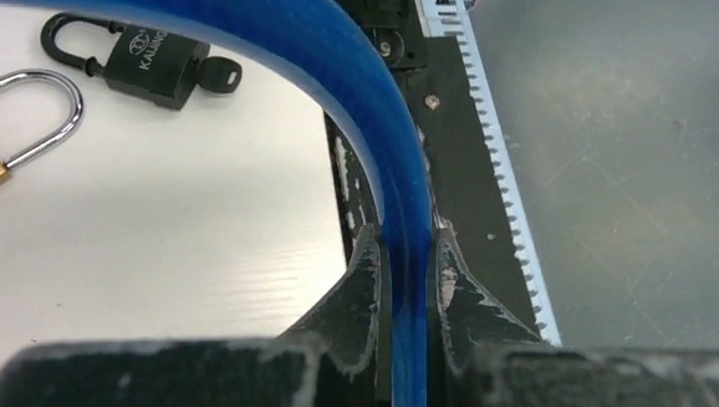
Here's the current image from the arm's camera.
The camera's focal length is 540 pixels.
> Length of the straight line joining the spot at pixel (363, 125) and the spot at pixel (652, 23)?
A) 0.50 m
B) 1.00 m
C) 2.01 m
A
> Range to the spot at pixel (652, 23)?
A) 0.26 m
B) 0.48 m
B
> Would you say the spot at pixel (363, 125) is behind the spot at pixel (225, 210), depth-wise, from the camera's view?
A) Yes
B) No
B
> What's the range from the camera to the spot at pixel (540, 309)?
A) 1.50 m
B) 0.73 m
C) 0.36 m
D) 0.17 m
C
> Does the spot at pixel (128, 179) or the spot at pixel (577, 102) sit farther from the camera?
A) the spot at pixel (128, 179)
B) the spot at pixel (577, 102)
B
> From where this photo was taken, how far away is the spot at pixel (708, 280)?
A) 0.19 m
B) 1.54 m
C) 0.77 m
D) 0.39 m
D
> Checking: how far is the spot at pixel (225, 210) from the spot at pixel (540, 309)?
A) 0.05 m
B) 0.22 m
C) 0.13 m
D) 0.08 m
B
